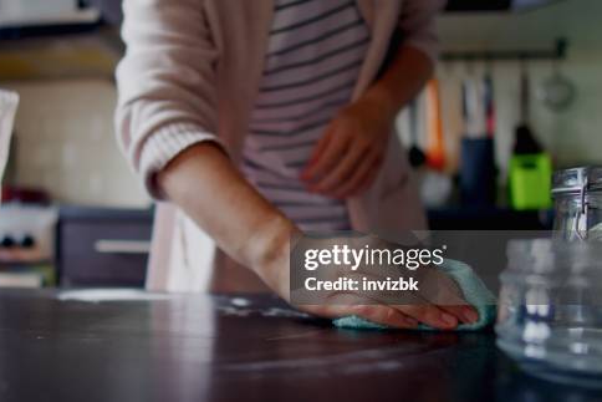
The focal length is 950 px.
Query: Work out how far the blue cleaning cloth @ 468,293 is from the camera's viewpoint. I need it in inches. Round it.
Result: Approximately 35 inches.
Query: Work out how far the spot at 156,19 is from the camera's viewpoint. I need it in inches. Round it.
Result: Approximately 46 inches.
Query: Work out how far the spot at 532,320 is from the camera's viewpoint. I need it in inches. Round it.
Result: Approximately 28 inches.
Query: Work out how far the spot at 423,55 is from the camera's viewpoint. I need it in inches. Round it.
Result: Approximately 56 inches.
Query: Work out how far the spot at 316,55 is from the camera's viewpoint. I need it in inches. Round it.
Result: Approximately 53 inches.
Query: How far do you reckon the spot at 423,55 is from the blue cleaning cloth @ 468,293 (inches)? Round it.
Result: Approximately 25 inches.
